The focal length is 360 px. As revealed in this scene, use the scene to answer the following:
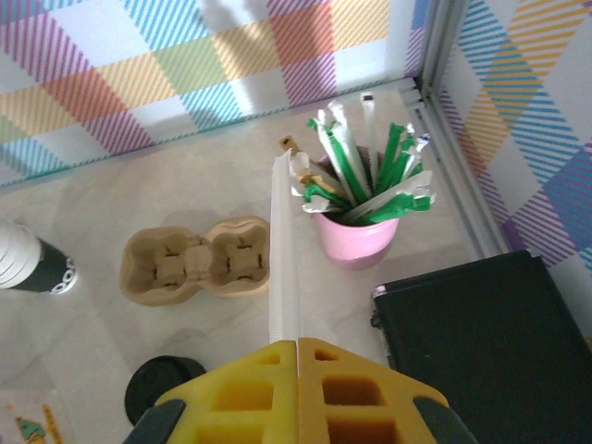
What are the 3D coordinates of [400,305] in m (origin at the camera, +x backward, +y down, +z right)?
(-0.427, 0.097, 0.129)

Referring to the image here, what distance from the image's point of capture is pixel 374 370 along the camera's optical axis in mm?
72

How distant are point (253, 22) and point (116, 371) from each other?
0.53 metres

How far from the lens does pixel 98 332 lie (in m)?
0.54

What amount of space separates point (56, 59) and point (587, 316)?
0.75m

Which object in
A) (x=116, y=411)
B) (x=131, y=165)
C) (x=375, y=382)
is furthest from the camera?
(x=131, y=165)

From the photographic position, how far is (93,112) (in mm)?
592

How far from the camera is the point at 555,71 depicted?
37.9 cm

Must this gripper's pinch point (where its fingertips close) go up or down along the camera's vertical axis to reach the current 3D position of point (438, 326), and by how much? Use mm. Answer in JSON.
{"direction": "down", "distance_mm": 83}

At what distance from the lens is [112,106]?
59.0 centimetres

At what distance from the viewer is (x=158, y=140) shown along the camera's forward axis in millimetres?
677

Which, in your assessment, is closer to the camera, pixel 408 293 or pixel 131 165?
pixel 408 293

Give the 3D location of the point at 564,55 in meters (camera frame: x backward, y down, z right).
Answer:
(-0.363, -0.169, 0.275)

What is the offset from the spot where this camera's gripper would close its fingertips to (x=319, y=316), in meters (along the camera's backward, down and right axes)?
(-0.407, 0.094, 0.037)

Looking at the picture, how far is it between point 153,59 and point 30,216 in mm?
367

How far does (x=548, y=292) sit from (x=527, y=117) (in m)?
0.21

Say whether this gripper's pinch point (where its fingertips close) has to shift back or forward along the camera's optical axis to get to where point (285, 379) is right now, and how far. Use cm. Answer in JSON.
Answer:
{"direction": "back", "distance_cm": 2.4}

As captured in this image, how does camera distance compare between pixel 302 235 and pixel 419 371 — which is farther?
pixel 302 235

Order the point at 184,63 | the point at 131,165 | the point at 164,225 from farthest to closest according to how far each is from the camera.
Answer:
the point at 131,165
the point at 164,225
the point at 184,63

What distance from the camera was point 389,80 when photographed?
66.1cm

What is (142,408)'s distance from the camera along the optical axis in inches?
16.64

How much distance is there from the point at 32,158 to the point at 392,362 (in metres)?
0.69

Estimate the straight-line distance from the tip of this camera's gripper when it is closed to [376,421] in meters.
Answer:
0.04

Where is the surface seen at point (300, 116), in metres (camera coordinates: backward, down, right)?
(-0.643, -0.190, 0.015)

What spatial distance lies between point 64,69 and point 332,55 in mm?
402

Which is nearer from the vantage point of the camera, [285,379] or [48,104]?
[285,379]

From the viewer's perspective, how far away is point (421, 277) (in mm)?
440
